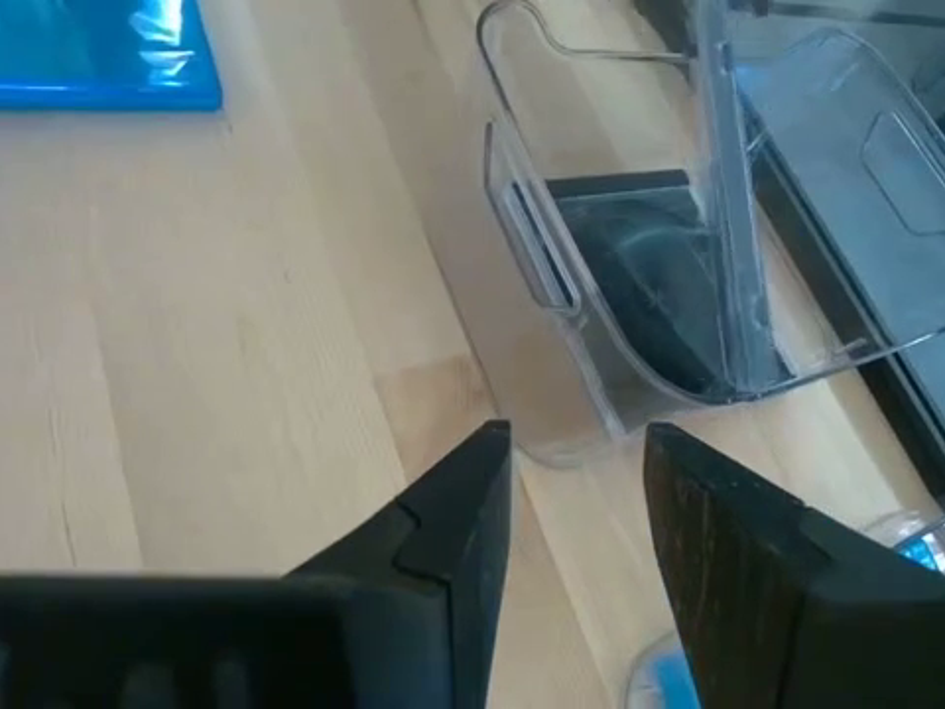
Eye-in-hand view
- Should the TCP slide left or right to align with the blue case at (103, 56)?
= left
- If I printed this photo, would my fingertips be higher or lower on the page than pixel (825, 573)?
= higher
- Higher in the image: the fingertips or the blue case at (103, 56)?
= the blue case at (103, 56)
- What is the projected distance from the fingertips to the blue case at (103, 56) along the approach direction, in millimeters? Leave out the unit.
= 203
